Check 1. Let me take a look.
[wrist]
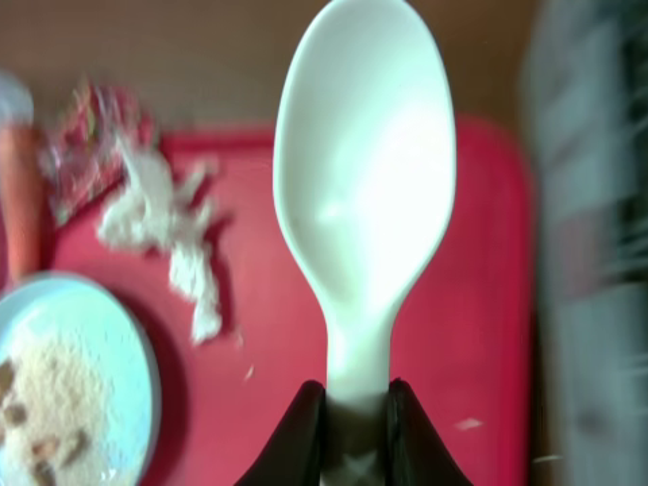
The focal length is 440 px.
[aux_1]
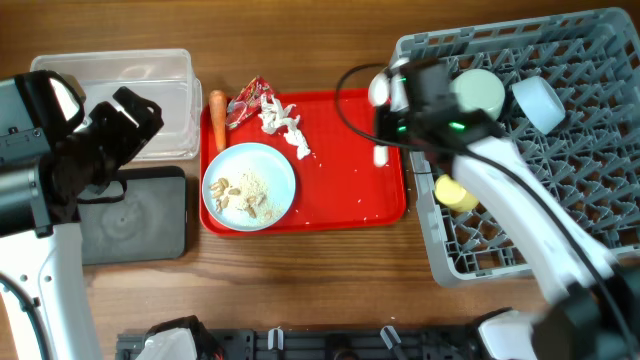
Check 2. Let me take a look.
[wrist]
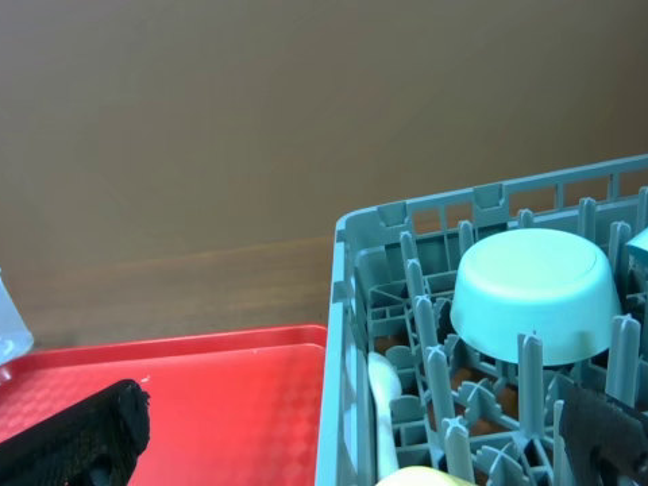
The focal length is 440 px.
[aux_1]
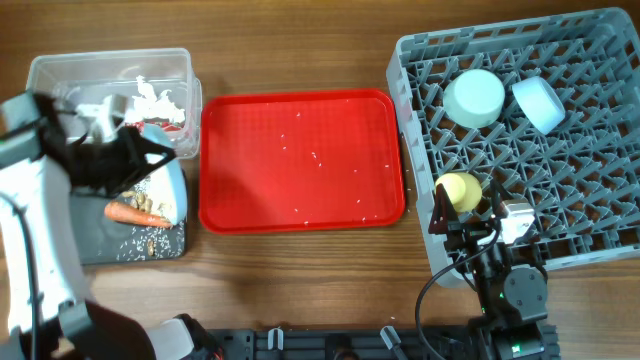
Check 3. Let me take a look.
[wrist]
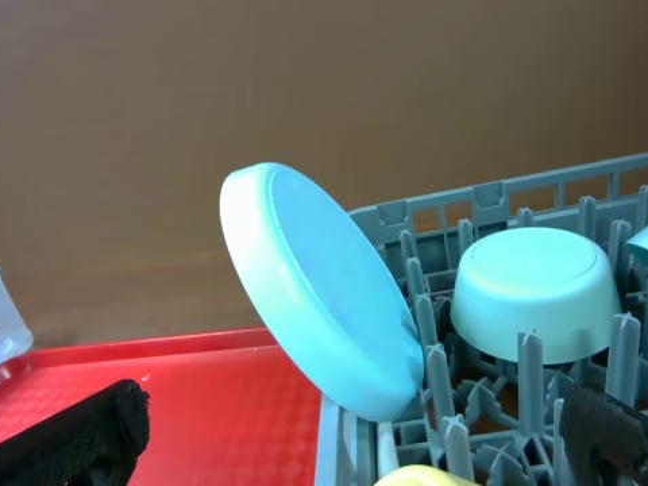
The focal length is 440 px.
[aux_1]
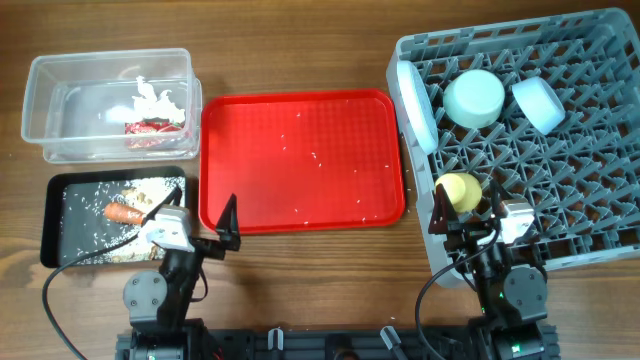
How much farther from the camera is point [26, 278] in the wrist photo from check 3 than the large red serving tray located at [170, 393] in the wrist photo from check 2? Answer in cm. 37.1
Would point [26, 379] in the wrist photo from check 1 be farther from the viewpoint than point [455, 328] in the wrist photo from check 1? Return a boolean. true
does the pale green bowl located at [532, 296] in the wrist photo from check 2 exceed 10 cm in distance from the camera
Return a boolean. true
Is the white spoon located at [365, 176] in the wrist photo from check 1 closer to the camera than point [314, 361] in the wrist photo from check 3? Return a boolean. true
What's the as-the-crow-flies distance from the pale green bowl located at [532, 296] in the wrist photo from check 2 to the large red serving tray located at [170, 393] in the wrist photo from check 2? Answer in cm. 32.3
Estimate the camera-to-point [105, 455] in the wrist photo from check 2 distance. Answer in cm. 8.3
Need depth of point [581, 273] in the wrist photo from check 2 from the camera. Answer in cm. 26.4
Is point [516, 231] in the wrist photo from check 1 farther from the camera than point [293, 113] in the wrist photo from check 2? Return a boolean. false
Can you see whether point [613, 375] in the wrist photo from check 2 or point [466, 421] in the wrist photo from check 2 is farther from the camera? point [466, 421] in the wrist photo from check 2
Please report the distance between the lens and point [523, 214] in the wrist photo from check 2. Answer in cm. 40.3
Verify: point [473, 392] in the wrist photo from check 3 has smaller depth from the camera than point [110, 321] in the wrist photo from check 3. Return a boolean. true
